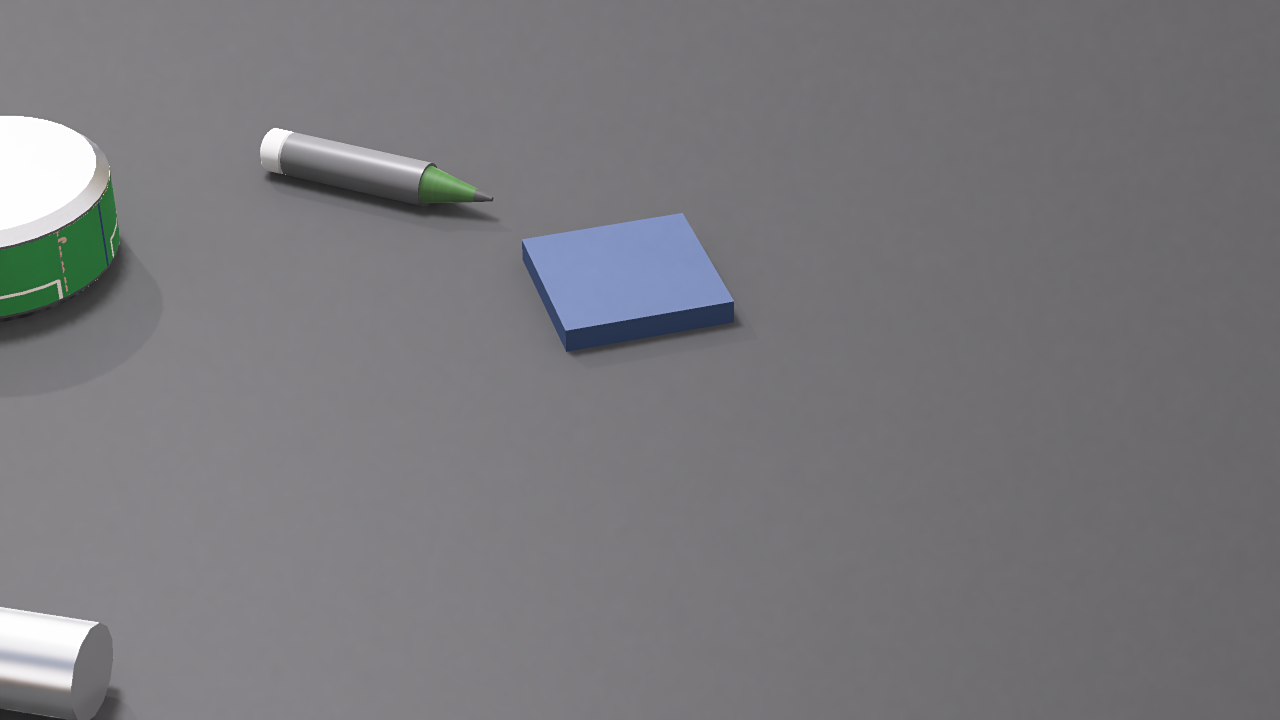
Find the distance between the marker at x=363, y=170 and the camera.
89.7cm

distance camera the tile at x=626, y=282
84.4cm

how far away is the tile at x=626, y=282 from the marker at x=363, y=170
11.4cm

